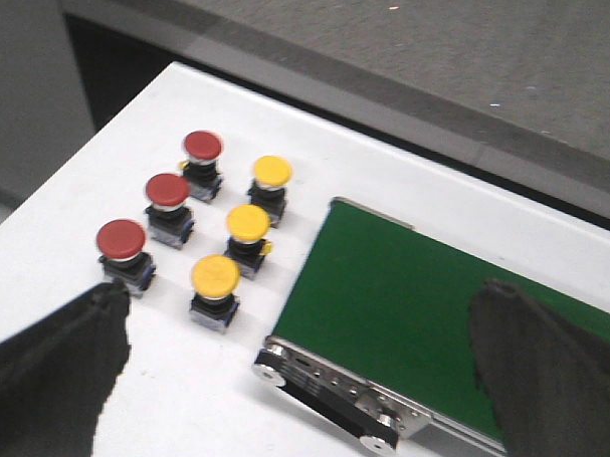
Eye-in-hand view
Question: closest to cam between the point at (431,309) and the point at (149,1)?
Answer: The point at (431,309)

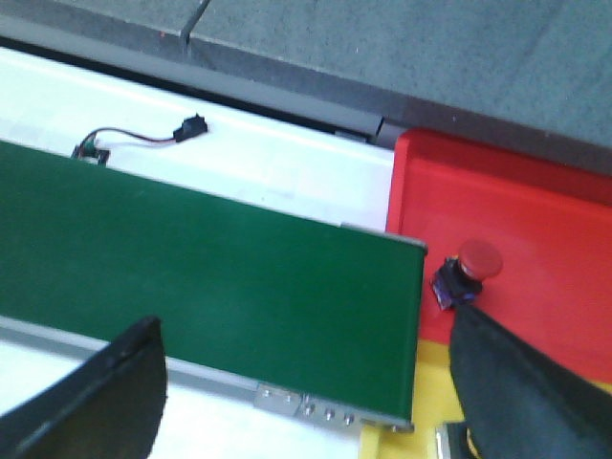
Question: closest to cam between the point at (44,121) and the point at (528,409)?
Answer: The point at (528,409)

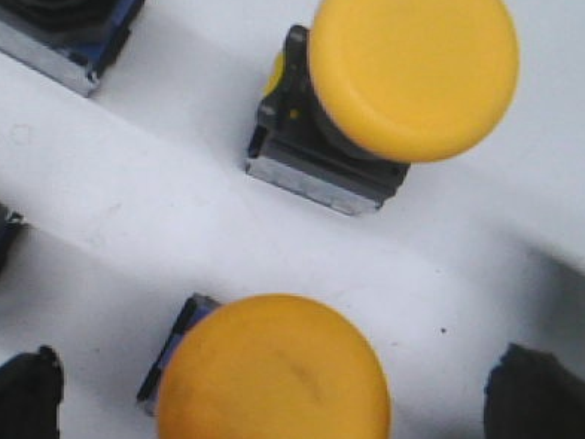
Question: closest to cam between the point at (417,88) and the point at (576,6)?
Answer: The point at (417,88)

